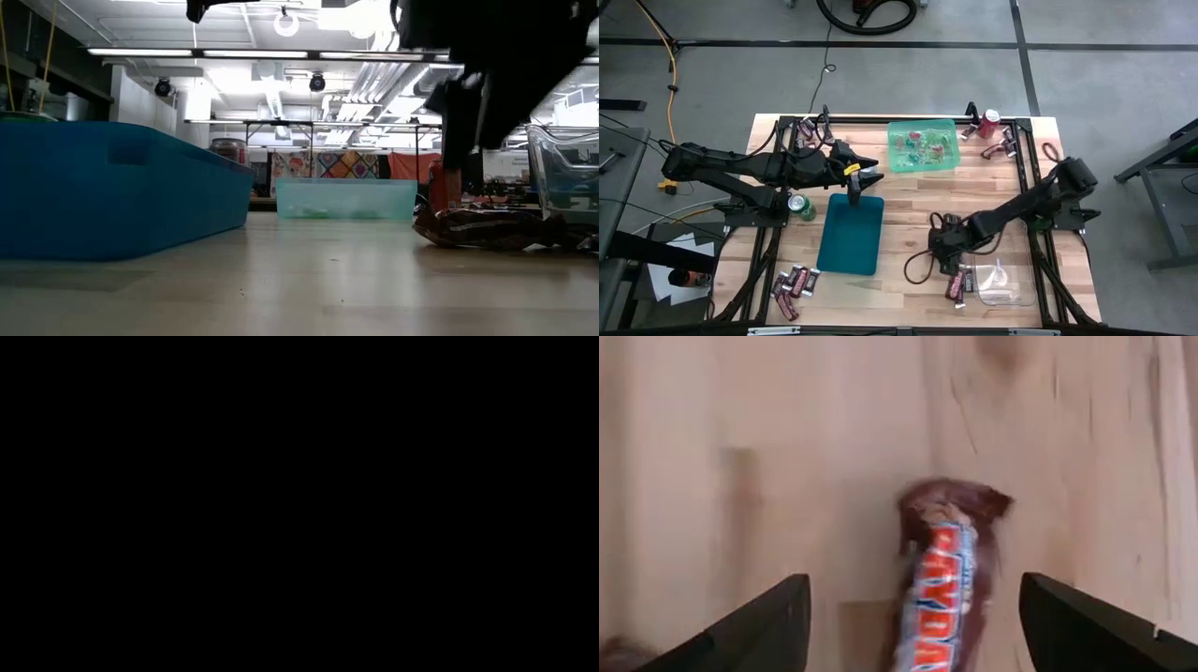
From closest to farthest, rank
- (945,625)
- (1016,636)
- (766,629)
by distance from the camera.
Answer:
1. (766,629)
2. (945,625)
3. (1016,636)

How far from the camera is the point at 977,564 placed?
15.6 centimetres

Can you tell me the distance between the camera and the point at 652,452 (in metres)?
0.184

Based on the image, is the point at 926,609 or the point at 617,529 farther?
the point at 617,529

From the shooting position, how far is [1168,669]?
6.2 centimetres

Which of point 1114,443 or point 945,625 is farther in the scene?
point 1114,443

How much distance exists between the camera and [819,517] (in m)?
0.176

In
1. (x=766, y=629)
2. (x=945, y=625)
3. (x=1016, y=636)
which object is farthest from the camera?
(x=1016, y=636)

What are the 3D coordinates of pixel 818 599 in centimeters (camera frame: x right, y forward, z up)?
(-3.1, 17.3, -3.7)

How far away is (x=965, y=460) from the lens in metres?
0.173

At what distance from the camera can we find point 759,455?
180mm

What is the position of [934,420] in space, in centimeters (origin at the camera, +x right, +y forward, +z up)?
(1.4, 17.5, 3.2)

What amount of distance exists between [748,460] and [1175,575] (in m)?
0.166

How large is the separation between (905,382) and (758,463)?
0.067 metres

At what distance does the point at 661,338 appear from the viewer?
0.188 meters

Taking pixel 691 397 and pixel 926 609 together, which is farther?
pixel 691 397

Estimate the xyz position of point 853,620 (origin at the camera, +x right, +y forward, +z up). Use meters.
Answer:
(-0.017, 0.171, -0.045)

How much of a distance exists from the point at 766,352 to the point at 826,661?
12.6 centimetres

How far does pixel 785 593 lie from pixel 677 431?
12.5 centimetres

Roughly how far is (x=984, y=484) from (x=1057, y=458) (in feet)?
0.093

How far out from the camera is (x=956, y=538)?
0.151 meters

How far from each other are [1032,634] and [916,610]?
0.054 metres

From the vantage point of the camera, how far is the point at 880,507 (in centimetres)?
17.4
